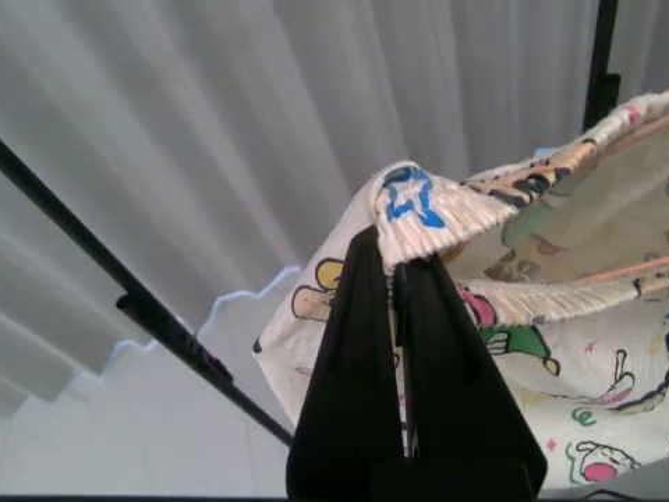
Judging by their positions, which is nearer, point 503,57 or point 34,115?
point 34,115

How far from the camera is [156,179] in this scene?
1.215m

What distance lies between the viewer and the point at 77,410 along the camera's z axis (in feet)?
4.777

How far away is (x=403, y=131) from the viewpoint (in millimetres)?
1299

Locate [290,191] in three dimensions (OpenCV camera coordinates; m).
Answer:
(-0.128, -0.176, 1.354)

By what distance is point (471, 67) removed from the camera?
4.012 feet

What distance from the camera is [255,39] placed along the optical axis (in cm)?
105.1

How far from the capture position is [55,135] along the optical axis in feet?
3.499

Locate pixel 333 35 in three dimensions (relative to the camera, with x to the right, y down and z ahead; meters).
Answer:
(0.000, -0.517, 1.084)

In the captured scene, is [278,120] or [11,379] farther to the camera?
[11,379]

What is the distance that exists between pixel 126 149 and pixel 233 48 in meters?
0.371

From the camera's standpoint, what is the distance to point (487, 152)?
1448 millimetres

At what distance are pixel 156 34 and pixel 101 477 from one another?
118.4cm

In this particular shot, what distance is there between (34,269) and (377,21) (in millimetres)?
1131

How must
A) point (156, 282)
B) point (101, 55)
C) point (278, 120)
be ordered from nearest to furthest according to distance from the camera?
1. point (101, 55)
2. point (278, 120)
3. point (156, 282)

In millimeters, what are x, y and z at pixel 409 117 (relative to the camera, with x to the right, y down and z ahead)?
(213, -376, 1273)

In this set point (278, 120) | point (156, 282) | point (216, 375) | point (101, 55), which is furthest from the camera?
point (156, 282)

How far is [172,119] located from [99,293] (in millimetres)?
609

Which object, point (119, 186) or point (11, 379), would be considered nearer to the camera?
point (119, 186)

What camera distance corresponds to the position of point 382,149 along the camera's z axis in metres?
1.329

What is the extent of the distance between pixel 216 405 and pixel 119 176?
0.687 meters

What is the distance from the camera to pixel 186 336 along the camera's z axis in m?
0.709

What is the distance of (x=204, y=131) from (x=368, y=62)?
1.488 ft
